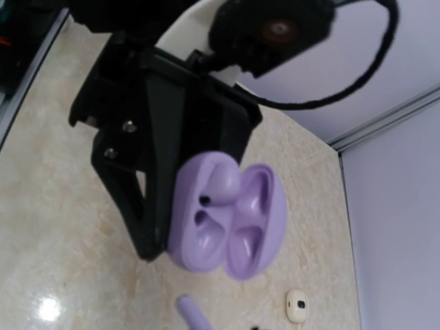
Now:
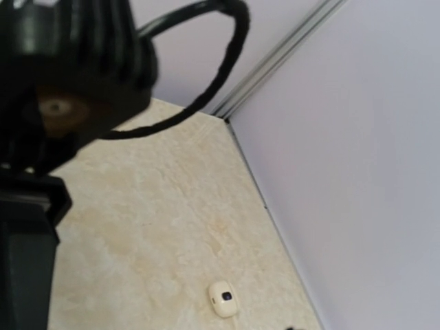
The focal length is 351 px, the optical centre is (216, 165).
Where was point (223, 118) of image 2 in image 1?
[337, 151]
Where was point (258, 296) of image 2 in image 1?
[323, 317]
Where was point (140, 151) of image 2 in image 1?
[265, 157]
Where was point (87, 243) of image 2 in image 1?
hidden
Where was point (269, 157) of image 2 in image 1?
[368, 200]
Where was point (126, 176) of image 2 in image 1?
hidden
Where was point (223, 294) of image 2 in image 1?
[299, 302]
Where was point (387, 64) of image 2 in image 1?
out of view
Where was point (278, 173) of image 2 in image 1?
[372, 217]
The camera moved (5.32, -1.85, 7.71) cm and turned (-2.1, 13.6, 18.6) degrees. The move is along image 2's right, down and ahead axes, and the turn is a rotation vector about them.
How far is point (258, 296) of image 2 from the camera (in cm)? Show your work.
Match in image 1: (323, 317)
Lens distortion: too large to triangulate
Depth by eye ≈ 55.9 cm
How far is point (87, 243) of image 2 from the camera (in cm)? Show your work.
Match in image 1: hidden, so can't triangulate
Depth by eye ≈ 41.5 cm
